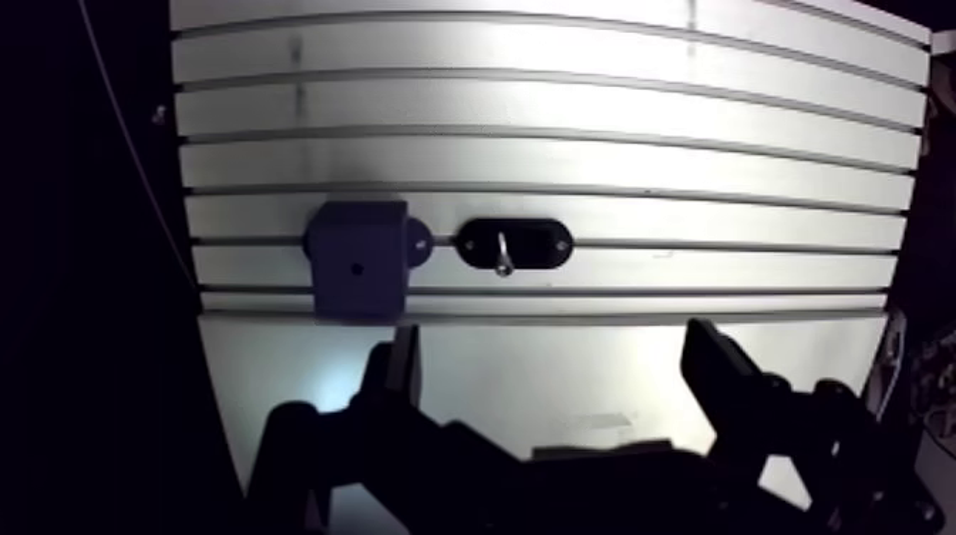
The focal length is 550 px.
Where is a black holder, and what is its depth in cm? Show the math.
Pixel: (548, 242)
Edge pixels: (453, 246), (574, 246)
Size in pixels = 574 − 453 = 121 px
Actual size ≈ 10.8 cm
Depth = focal length × actual size ÷ size in pixels = 550 × 10.8 ÷ 121 = 49.1 cm
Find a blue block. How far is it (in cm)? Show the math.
Pixel: (359, 278)
Edge pixels: (309, 262), (407, 262)
Size in pixels = 407 − 309 = 98 px
Actual size ≈ 7.9 cm
Depth = focal length × actual size ÷ size in pixels = 550 × 7.9 ÷ 98 = 44.3 cm
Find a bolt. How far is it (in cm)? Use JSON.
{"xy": [505, 256], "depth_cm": 45.4}
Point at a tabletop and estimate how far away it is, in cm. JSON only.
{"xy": [569, 141], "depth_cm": 46.0}
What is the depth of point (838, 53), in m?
0.419
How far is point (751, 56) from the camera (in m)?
0.426
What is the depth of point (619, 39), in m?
0.424
